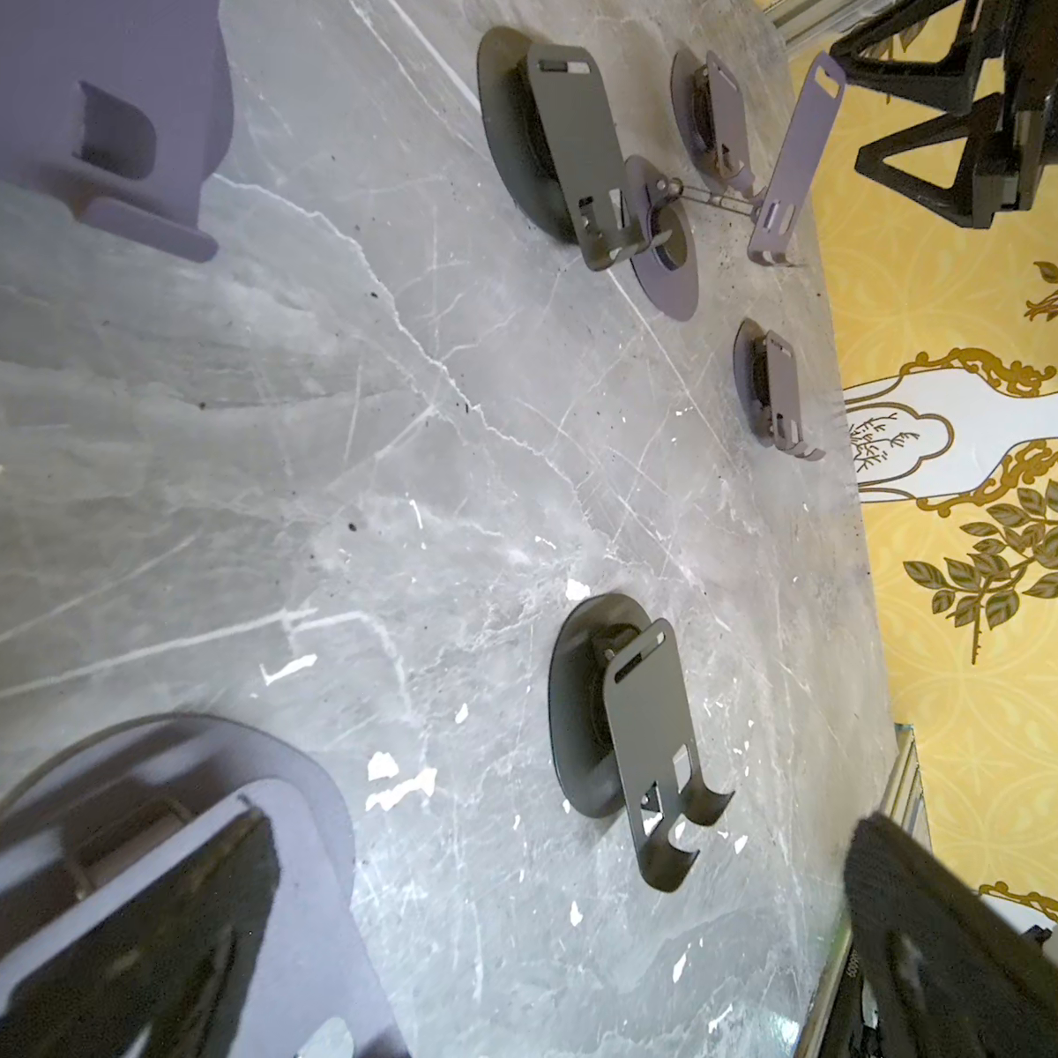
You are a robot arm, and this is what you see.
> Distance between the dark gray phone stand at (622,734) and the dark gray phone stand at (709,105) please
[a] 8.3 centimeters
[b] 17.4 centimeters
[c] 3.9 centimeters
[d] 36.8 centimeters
[d]
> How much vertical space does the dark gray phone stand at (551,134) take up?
1.9 centimeters
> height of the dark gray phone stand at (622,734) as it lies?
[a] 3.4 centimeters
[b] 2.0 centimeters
[b]
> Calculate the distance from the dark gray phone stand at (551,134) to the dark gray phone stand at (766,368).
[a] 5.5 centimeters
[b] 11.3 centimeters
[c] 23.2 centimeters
[c]
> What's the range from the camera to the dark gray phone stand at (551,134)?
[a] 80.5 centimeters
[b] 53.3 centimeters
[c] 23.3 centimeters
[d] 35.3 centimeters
[c]
